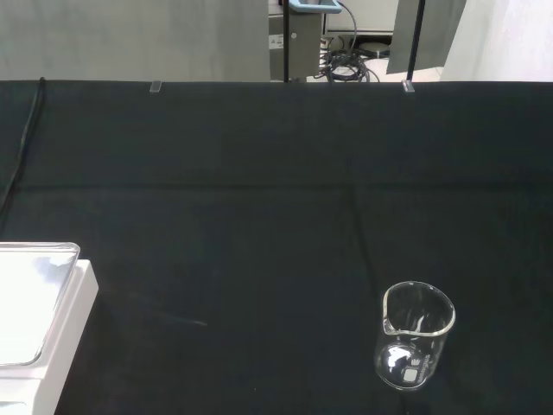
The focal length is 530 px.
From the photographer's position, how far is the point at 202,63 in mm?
1390

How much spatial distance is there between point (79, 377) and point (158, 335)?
0.09 metres

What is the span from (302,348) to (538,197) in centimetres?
43.8

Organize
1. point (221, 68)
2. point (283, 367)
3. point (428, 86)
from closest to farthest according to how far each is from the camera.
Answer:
point (283, 367), point (428, 86), point (221, 68)

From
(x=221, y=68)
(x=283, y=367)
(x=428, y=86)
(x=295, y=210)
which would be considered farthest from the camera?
(x=221, y=68)

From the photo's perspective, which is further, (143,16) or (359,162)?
(143,16)

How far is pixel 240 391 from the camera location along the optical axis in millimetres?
544

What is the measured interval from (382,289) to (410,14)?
1.34 meters

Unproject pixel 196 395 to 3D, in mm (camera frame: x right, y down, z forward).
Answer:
(-84, 191, 540)

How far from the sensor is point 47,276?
566 mm

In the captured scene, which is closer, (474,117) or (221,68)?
(474,117)

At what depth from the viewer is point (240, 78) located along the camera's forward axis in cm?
143.6

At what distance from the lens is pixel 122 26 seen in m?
1.30

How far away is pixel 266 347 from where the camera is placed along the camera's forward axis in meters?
0.58

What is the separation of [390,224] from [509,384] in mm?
255

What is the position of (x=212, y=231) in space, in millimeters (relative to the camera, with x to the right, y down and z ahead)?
(-90, 31, 721)

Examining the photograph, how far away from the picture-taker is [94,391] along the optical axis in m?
0.54

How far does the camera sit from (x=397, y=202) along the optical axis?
76.8 centimetres

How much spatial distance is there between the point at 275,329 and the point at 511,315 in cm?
27.6

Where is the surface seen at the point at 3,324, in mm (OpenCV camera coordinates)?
(-270, 114, 522)

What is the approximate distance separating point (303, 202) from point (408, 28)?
1218 millimetres

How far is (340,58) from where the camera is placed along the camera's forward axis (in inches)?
94.96
